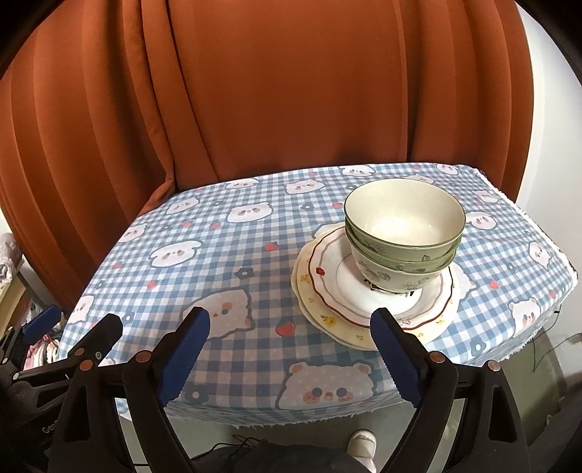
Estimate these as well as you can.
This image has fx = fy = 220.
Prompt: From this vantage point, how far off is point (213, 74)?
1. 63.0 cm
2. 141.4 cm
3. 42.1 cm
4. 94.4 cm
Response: 3

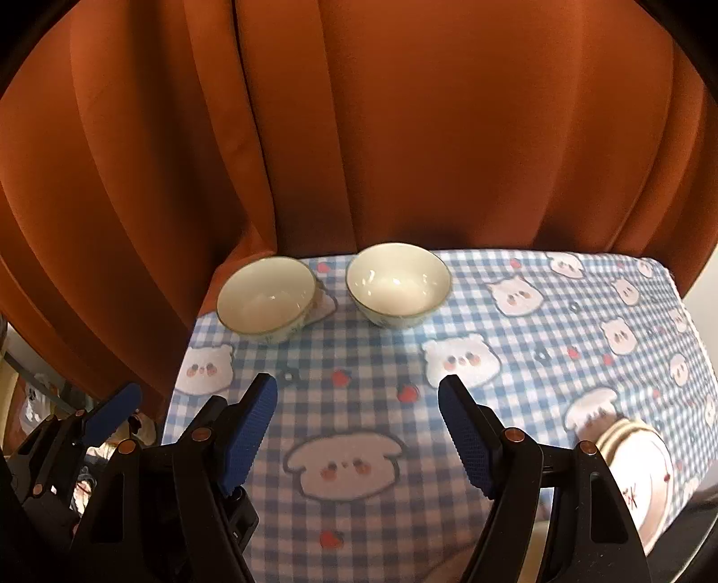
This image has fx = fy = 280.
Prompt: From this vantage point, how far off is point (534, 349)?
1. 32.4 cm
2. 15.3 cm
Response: 1

